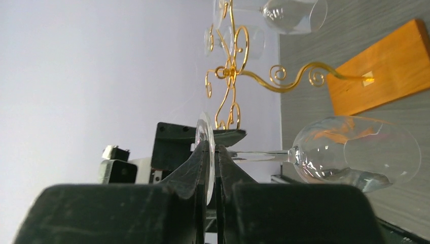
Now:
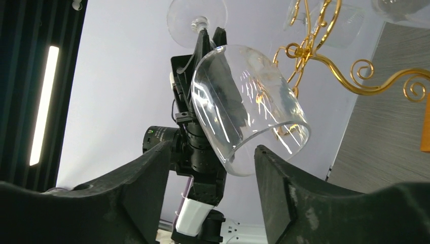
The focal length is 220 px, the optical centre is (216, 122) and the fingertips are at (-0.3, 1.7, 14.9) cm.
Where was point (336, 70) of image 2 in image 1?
[259, 79]
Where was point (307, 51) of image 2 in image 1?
[232, 69]
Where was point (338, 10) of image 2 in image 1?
[248, 38]
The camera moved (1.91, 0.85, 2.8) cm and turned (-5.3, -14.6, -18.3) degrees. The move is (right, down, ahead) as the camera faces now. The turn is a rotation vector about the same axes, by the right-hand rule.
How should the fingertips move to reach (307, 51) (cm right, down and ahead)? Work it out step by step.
In image 1: (232, 69)
Lens distortion: small, but the point shifts too little to triangulate reliably
Depth ≈ 31.0 cm
Right of the camera ≈ 13.0 cm
Down from the camera ≈ -10.2 cm
From the fingertips = (right, down, depth) - fingertips = (13.0, -10.2, 31.0) - (-0.3, 1.7, 14.9) = (13.3, -11.9, 16.1) cm
Between the fingers? no
